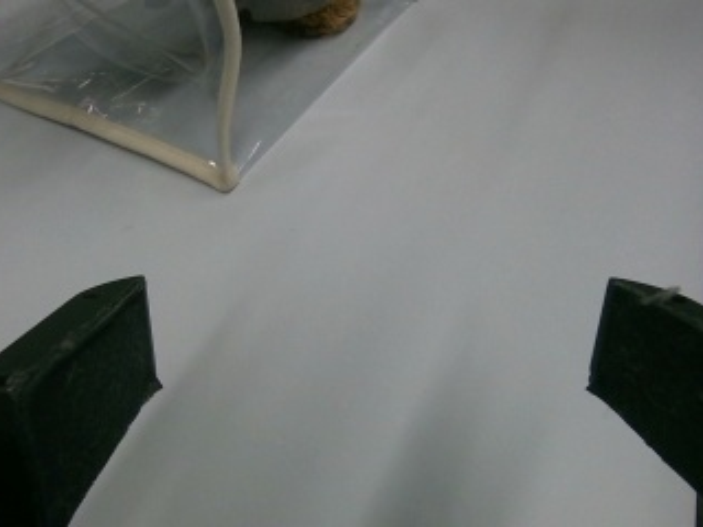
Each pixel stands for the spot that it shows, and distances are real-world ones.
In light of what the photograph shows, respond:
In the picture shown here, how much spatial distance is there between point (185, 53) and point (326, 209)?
0.564ft

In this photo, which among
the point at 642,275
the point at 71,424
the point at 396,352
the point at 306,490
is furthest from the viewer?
the point at 642,275

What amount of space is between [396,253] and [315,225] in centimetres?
4.3

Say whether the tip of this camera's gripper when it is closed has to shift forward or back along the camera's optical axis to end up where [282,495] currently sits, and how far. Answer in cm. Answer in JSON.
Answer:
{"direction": "forward", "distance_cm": 5.1}

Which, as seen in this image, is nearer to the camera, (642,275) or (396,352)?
(396,352)

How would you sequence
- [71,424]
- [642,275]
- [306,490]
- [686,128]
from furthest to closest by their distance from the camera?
[686,128]
[642,275]
[306,490]
[71,424]

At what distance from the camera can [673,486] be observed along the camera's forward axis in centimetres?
17.2

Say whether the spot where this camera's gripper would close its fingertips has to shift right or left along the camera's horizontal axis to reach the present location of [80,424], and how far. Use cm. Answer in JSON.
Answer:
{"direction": "left", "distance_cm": 4.3}

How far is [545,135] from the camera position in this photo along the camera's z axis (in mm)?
283

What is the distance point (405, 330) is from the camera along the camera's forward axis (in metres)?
0.21

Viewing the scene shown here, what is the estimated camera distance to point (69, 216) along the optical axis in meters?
0.24

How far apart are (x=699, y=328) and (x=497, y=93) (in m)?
0.27

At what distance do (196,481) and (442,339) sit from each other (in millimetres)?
110

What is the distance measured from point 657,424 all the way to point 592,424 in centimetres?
12.5

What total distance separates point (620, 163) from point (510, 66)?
10.3cm

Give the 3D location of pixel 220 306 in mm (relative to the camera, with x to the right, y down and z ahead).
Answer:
(-58, 19, 209)

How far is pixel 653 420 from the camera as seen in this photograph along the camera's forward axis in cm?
7.4

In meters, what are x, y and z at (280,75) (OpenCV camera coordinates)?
(-0.047, -0.123, 0.311)

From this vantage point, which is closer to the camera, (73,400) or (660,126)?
(73,400)

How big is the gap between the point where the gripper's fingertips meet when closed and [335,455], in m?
0.09

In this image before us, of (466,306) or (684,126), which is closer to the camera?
(466,306)

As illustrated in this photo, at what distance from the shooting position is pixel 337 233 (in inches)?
9.26

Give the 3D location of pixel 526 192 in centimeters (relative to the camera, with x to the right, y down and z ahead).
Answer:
(9.2, -3.8, 25.6)

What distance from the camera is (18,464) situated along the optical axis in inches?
2.26

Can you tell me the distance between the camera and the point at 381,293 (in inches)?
8.51

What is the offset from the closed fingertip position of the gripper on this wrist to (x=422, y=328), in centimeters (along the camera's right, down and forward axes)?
(2.6, 2.0, 9.2)

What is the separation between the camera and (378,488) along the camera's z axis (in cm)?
16.8
